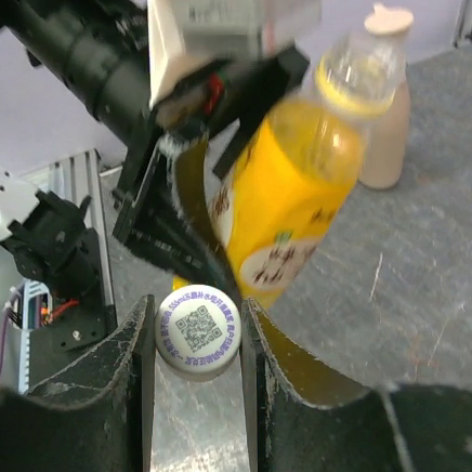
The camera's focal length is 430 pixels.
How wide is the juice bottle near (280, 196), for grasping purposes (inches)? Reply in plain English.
About 1.9 inches.
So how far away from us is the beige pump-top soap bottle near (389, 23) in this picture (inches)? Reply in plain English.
Looks like 16.9 inches.
